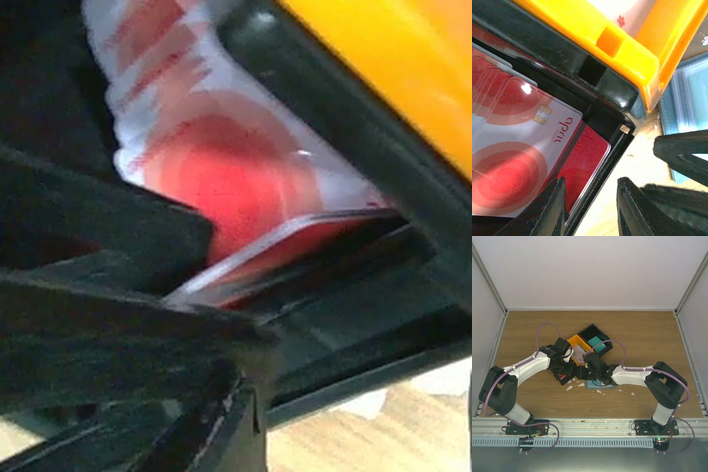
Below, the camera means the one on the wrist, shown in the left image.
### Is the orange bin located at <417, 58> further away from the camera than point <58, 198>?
no

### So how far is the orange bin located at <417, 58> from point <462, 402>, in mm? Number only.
94

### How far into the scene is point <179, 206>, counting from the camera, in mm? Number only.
127

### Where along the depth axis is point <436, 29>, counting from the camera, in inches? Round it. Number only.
3

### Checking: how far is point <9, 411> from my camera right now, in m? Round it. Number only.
0.08

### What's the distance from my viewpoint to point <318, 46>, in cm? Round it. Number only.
7

